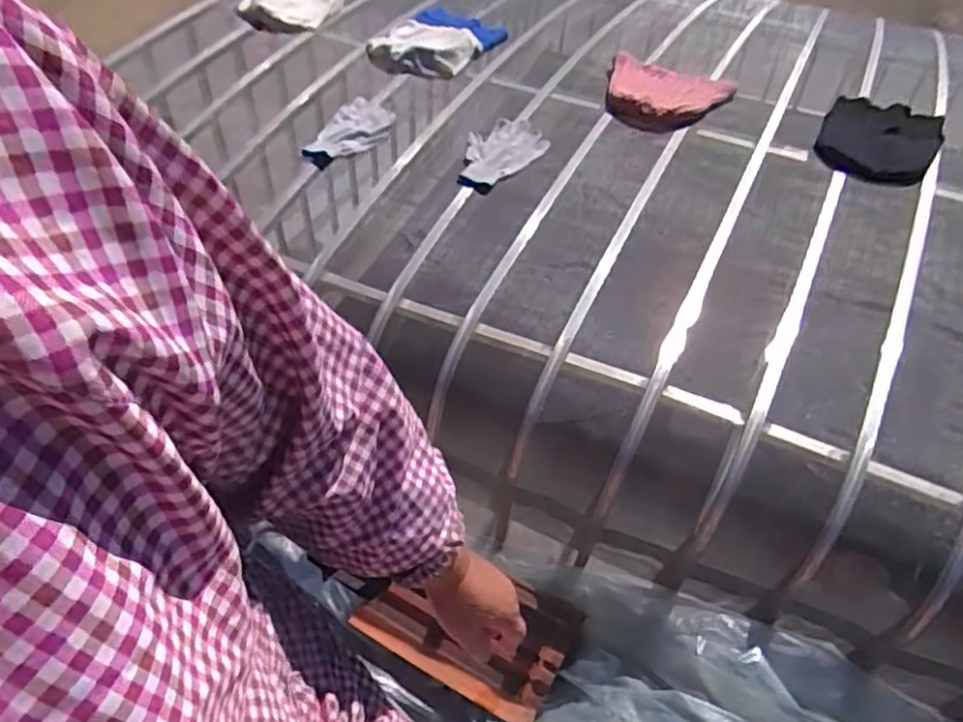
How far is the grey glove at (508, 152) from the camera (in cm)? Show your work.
Opposite edges: (458, 183), (541, 134)
Actual size ≈ 18.3 cm
Size in pixels = √((541 − 458)² + (183 − 134)²) = 96 px
Focal length ≈ 700 px
Depth = focal length × actual size ÷ size in pixels = 700 × 18.3 ÷ 96 = 133.4 cm
